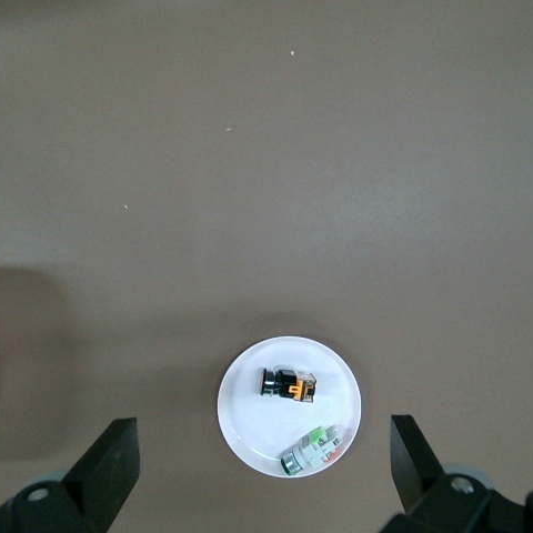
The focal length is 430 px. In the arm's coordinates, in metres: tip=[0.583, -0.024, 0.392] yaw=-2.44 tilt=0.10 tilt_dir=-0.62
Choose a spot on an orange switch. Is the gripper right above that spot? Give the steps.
Orange switch: pixel (290, 385)
Going straight down, the gripper lands at: (289, 309)
Offset right in the image ~ 0.000 m
Offset up in the image ~ -0.089 m
Image right, in the arm's axes = (cos(yaw), sin(yaw)) = (cos(-2.44), sin(-2.44)) = (-0.764, -0.645)
Image up, in the arm's axes = (-sin(yaw), cos(yaw)) = (0.645, -0.764)
Move = offset right * image right + offset up * image up = 0.000 * (-0.764, -0.645) + (-0.089) * (0.645, -0.764) = (-0.057, 0.068) m
Goal = tip + move = (0.583, -0.024) + (-0.057, 0.068) = (0.526, 0.044) m
Distance to move = sqrt((-0.057)**2 + 0.068**2) = 0.089 m
Lined up (within 0.02 m)? 0.089 >= 0.02, so no
